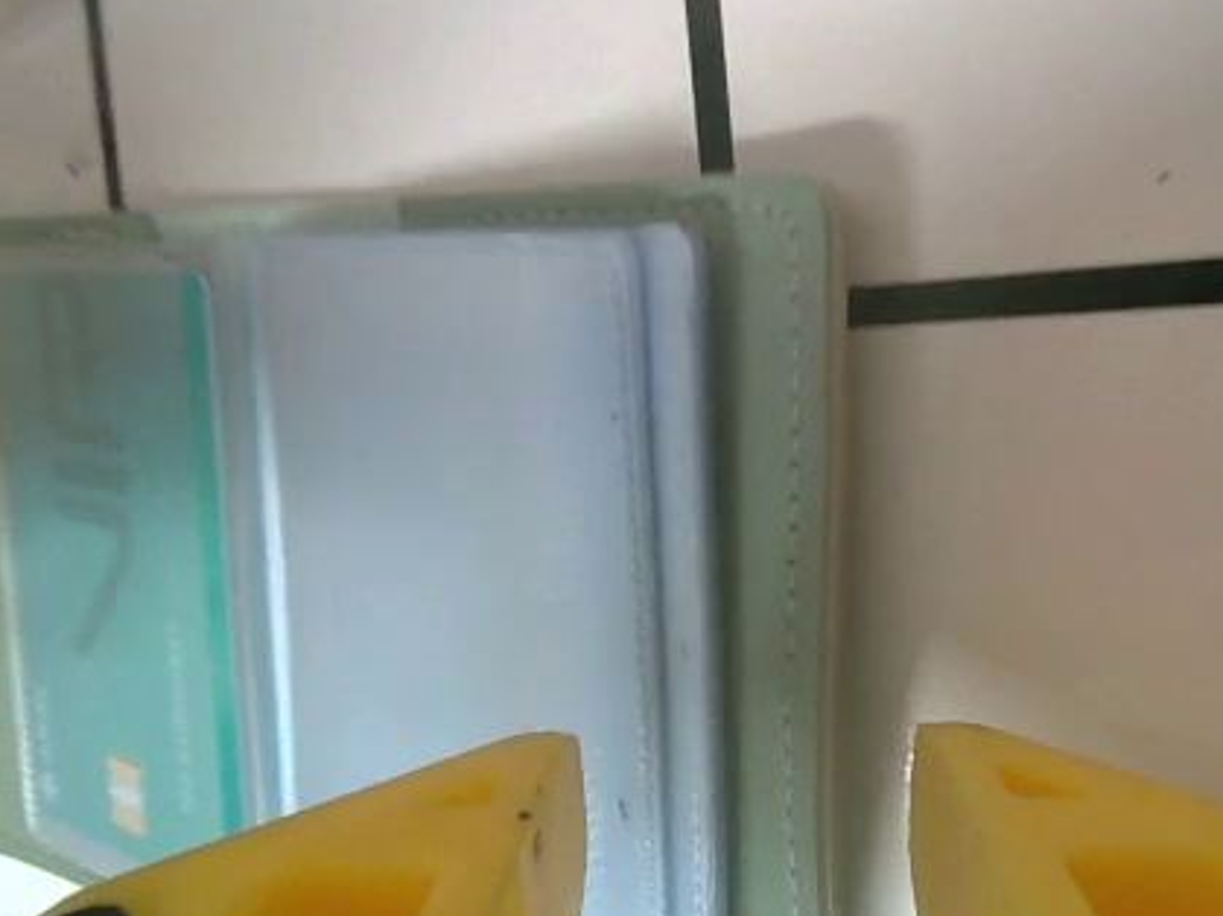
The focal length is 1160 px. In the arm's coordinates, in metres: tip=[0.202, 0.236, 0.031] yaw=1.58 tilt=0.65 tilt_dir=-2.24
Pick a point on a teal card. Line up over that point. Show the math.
Teal card: pixel (97, 348)
Where the gripper would land: (851, 709)
Error right in the image ≈ -0.109 m
Error up in the image ≈ 0.033 m
Image right, in the arm's axes = (cos(yaw), sin(yaw)) = (cos(1.58), sin(1.58)) = (-0.009, 1.000)
Image up, in the arm's axes = (-sin(yaw), cos(yaw)) = (-1.000, -0.009)
Move = error right × image right + error up × image up = -0.109 × (-0.009, 1.000) + 0.033 × (-1.000, -0.009) = (-0.032, -0.109) m
Goal = tip + move = (0.202, 0.236) + (-0.032, -0.109) = (0.170, 0.127) m
Length of the move = √((-0.032)² + (-0.109)²) = 0.114 m
Lined up before moving (within 0.02 m)? 0.114 ≥ 0.02, so no
